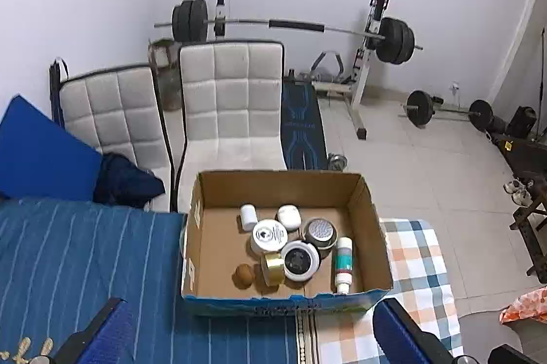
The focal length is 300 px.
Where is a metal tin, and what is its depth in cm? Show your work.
Position in the image: (320, 231)
Edge pixels: (305, 225), (334, 240)
Span in the image = √((334 − 305)² + (240 − 225)²) = 33 px
Actual span ≈ 6.1 cm
Depth = focal length × actual span / span in the image = 300 × 6.1 / 33 = 55.5 cm
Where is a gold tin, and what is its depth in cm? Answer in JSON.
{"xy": [272, 268], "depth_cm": 50.3}
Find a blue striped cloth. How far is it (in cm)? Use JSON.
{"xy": [78, 272], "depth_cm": 53.4}
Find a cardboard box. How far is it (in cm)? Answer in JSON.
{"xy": [369, 223], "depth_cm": 53.2}
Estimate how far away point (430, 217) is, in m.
1.547
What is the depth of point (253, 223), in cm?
58.7
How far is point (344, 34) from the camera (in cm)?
177.6
